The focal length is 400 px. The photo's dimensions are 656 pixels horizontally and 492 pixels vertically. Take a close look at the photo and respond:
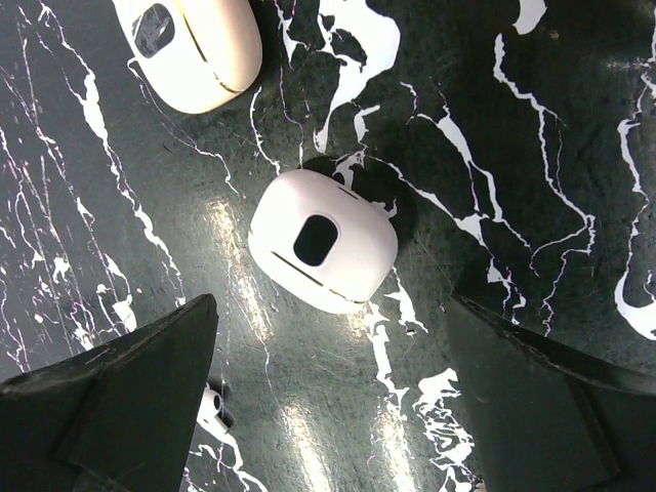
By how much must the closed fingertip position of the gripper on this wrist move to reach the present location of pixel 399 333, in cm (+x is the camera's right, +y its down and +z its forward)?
(3.0, 1.5, 1.8)

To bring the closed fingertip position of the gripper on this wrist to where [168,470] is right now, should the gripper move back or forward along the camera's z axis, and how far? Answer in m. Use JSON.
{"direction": "back", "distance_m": 0.043}

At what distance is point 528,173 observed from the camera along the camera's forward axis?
0.128m

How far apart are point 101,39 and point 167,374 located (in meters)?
0.143

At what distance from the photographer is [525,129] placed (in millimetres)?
124

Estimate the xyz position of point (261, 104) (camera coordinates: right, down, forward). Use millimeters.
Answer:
(-26, -55, 151)

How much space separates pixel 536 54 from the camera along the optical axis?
0.116 metres

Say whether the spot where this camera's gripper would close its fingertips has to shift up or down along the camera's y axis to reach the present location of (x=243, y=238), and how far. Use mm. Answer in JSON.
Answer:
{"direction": "up", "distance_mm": 25}

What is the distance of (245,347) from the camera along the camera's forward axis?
201 millimetres

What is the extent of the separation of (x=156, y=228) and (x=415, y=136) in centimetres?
12.9

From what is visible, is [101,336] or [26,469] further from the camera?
[101,336]

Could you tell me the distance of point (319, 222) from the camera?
0.443 feet

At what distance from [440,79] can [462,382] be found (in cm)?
9.7

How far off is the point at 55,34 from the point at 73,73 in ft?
0.053

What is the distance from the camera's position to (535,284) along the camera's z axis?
0.460 ft

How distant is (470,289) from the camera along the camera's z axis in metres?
0.149

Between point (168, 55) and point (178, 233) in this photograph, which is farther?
point (178, 233)

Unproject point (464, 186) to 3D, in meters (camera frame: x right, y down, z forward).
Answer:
(0.045, -0.022, 0.137)

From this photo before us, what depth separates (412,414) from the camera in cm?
18.0

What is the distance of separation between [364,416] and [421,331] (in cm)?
5.8

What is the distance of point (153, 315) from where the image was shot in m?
0.216

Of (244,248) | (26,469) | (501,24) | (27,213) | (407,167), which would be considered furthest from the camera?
(27,213)

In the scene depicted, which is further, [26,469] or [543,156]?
[543,156]

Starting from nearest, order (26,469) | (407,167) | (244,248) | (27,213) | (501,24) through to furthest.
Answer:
(26,469), (501,24), (407,167), (244,248), (27,213)

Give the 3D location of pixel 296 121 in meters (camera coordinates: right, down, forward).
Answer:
(-0.013, -0.048, 0.149)

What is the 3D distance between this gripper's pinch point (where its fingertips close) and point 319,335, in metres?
0.038

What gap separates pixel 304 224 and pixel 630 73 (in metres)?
0.104
